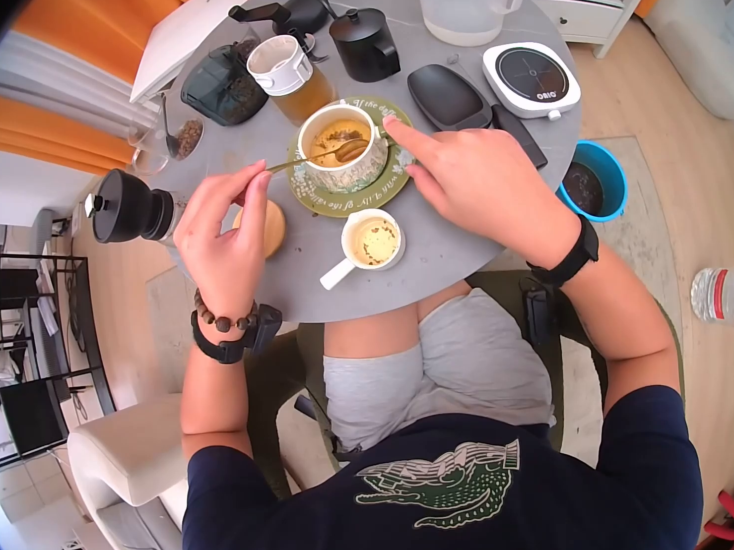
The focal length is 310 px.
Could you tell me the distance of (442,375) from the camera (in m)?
0.46

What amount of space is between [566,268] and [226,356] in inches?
13.56

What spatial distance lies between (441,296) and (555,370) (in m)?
0.31

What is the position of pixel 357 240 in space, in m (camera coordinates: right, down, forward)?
(-0.011, -0.039, 0.343)

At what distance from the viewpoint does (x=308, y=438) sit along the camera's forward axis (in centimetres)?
108.8

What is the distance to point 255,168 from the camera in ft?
0.78

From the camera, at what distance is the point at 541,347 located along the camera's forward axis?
522 mm

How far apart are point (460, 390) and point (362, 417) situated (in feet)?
0.53

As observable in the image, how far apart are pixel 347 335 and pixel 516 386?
29.1 centimetres

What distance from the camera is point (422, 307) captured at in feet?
1.65

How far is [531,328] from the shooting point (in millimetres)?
530

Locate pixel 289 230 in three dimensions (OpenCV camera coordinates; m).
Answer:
(-0.103, -0.059, 0.394)

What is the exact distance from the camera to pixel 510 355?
0.47 metres

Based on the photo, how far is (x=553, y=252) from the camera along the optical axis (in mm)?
219

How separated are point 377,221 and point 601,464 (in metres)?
0.37

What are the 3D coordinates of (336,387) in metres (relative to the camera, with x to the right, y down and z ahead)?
(-0.052, 0.179, 0.465)

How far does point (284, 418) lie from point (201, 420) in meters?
0.88

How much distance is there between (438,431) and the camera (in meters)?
0.38
